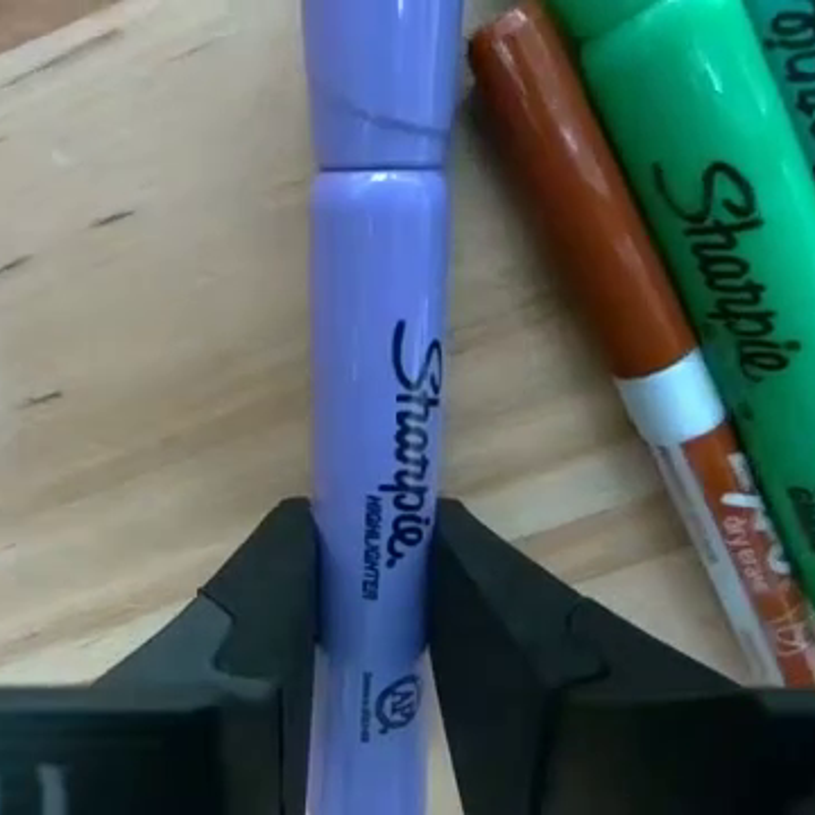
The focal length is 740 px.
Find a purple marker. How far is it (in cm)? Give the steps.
Pixel: (379, 340)
Opposite edges: (313, 407), (442, 407)
Span in pixels = 442 − 313 = 129 px
Actual span ≈ 1.5 cm
Depth = focal length × actual span ÷ span in pixels = 740 × 1.5 ÷ 129 = 8.6 cm
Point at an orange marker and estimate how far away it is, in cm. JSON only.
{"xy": [603, 295], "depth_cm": 8.7}
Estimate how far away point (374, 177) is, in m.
0.07
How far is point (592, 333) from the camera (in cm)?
9.1
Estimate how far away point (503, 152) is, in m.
0.09
